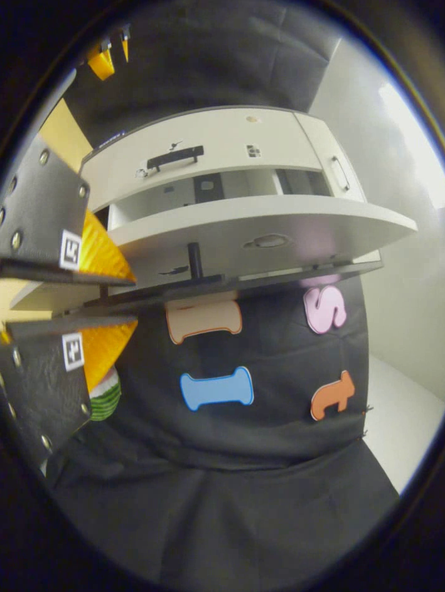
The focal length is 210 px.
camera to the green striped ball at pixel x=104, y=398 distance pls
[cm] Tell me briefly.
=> 52.0 cm or so.
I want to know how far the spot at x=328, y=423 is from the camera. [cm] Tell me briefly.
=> It's 66.9 cm away.
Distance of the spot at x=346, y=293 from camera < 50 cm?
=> no
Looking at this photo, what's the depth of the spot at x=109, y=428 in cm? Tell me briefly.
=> The spot at x=109, y=428 sits about 77.6 cm away.
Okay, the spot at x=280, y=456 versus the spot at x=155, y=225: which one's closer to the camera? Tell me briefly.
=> the spot at x=155, y=225
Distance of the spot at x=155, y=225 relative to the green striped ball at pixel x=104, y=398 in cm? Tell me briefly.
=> Estimated: 70.1 cm.
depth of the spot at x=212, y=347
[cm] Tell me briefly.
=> 75.8 cm from the camera.
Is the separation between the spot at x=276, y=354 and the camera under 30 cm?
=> no
